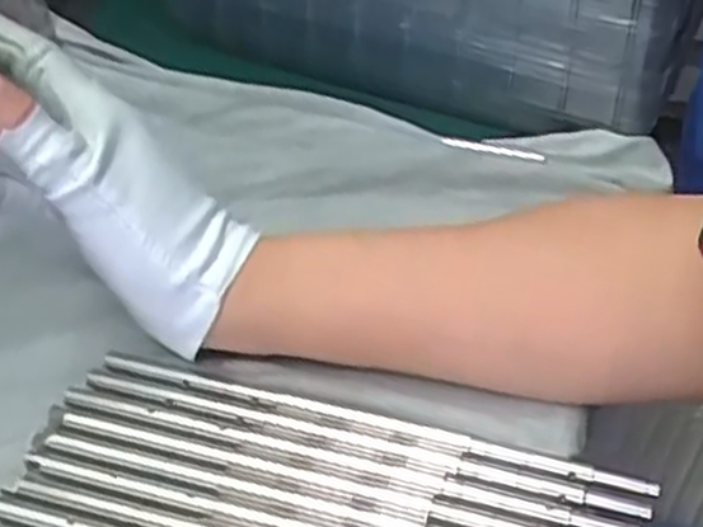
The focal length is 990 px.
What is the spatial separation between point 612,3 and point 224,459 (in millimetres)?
256

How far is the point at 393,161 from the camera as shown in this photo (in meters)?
0.472

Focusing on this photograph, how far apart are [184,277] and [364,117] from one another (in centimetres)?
16.3

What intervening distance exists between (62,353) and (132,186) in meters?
0.088

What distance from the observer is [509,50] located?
471 mm

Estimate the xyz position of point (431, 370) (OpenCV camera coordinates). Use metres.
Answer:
(0.030, 0.040, 0.375)

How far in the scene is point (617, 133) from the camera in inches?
18.70

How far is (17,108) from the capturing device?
334 mm

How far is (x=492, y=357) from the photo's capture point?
363mm

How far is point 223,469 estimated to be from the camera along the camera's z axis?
357 millimetres

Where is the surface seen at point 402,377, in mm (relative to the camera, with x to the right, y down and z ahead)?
(20, 44, 383)

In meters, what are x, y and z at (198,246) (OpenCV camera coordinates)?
(-0.054, -0.006, 0.360)

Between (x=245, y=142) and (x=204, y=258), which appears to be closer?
(x=204, y=258)

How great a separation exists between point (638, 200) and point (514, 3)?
13.3 centimetres

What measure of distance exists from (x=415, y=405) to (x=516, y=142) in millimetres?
167

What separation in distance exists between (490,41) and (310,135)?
0.321 ft

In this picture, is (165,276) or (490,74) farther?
(490,74)

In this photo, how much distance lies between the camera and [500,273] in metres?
0.360

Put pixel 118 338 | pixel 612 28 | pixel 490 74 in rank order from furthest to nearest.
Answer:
pixel 490 74 > pixel 612 28 > pixel 118 338

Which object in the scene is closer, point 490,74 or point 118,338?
point 118,338

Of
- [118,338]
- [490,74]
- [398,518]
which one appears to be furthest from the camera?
[490,74]

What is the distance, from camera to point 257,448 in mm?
362

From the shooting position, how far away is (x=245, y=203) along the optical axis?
47.5cm
